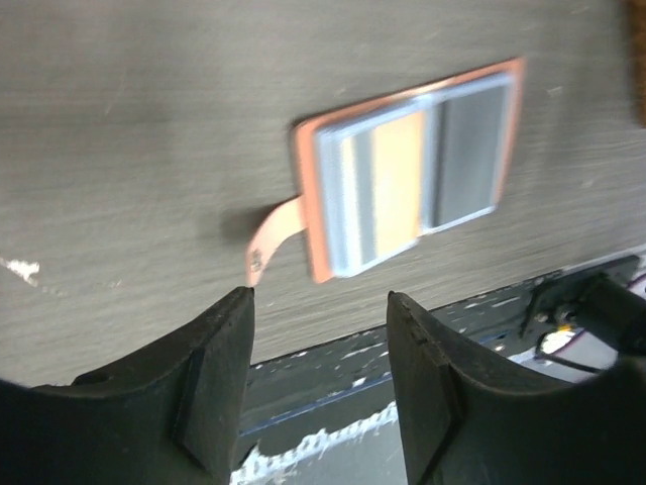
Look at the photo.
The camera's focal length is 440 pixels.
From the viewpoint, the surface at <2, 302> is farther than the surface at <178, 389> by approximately 4.6 inches.
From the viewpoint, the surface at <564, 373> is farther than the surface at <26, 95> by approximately 16.7 inches.
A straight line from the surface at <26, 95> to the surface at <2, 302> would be 3.6 inches long.
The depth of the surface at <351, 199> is 9.5 inches.
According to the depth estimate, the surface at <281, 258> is 10.1 inches from the camera.
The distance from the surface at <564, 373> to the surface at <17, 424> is 26.3 inches.
